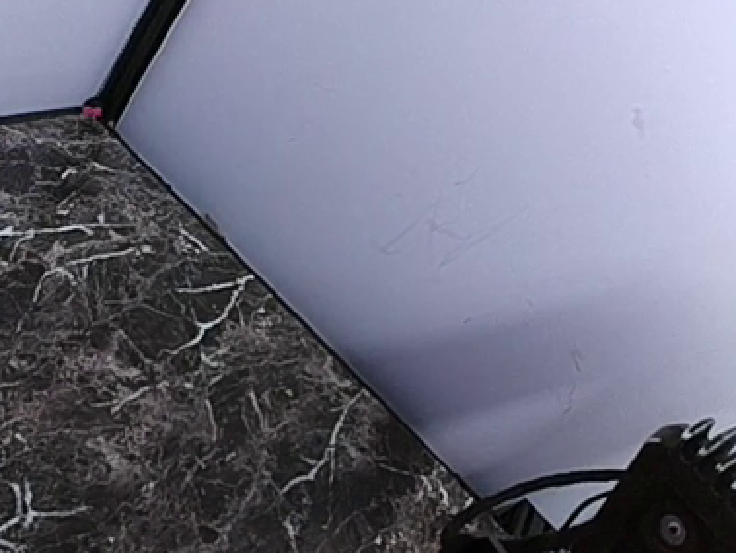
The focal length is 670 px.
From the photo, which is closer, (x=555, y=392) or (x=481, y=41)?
(x=481, y=41)

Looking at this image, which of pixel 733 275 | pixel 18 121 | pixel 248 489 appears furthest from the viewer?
pixel 18 121

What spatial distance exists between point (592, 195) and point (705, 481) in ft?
1.849

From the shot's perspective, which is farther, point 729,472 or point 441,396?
point 441,396

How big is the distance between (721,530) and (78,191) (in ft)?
2.140

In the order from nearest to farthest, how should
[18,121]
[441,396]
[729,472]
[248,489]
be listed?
[729,472] < [248,489] < [18,121] < [441,396]

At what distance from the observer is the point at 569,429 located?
0.716 m

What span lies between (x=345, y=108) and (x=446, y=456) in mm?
422

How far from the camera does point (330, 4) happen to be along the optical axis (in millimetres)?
705

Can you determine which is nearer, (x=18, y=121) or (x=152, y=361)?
(x=152, y=361)

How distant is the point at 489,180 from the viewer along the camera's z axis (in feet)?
2.258

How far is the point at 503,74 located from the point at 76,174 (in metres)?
0.456

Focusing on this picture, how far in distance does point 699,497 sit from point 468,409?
2.116 feet

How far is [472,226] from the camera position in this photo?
708 mm

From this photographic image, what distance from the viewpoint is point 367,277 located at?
2.526ft

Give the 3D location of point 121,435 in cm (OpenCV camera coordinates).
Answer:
(-18.3, 11.8, 46.6)

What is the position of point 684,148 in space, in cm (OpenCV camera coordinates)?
(31.2, -12.7, 60.3)

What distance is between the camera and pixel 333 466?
1.957ft

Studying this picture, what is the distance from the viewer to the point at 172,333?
1.907 feet

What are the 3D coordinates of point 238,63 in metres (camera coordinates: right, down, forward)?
(-0.150, -0.258, 0.767)

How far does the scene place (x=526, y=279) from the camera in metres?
0.697

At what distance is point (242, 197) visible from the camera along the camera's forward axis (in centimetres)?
81.0

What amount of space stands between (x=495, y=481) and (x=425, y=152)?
38.9cm
